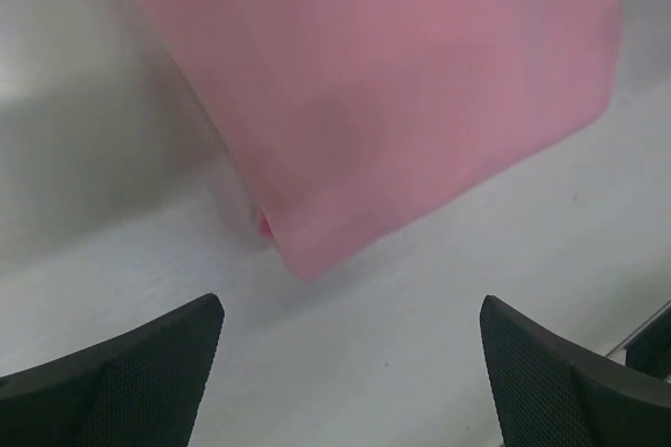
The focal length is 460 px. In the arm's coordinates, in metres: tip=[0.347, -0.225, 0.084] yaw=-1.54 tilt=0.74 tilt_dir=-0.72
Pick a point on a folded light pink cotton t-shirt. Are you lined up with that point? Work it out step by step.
Folded light pink cotton t-shirt: pixel (389, 97)
Going straight down, the gripper lands at: (270, 239)
Offset right in the picture ≈ 0.061 m
Offset up in the picture ≈ 0.060 m
Picture right, in the arm's axes = (cos(yaw), sin(yaw)) = (cos(-1.54), sin(-1.54)) = (0.031, -1.000)
Picture up, in the arm's axes = (-sin(yaw), cos(yaw)) = (1.000, 0.031)
Move = offset right · picture right + offset up · picture up = 0.061 · (0.031, -1.000) + 0.060 · (1.000, 0.031) = (0.062, -0.059) m
Goal = tip + move = (0.347, -0.225) + (0.062, -0.059) = (0.409, -0.284) m
Length of the move = √(0.062² + (-0.059)²) = 0.086 m
Lined up (within 0.02 m)? 0.086 ≥ 0.02, so no
